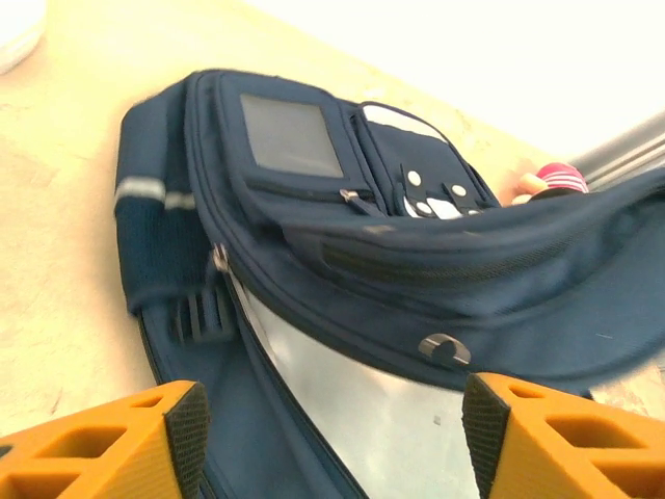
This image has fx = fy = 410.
Prompt: What's the distance from my viewpoint to point column 138, row 312?
Response: 0.26 m

Prompt: distance from point column 380, row 17 to point column 117, row 142?
Response: 0.38 m

Prompt: Is point column 193, row 51 further away from the camera than point column 482, row 253? Write 1 for yes and 0 for no.
Response: 1

Prompt: Give the depth of point column 380, row 17 relative to the camera.
Response: 0.52 m

Prompt: How distant is point column 482, row 253 from point column 594, row 394?
Response: 0.46 m

Prompt: From the camera, how far is point column 594, row 394?
Response: 0.51 m

Prompt: How much distance separates the camera from point column 487, row 463?
Response: 0.08 m

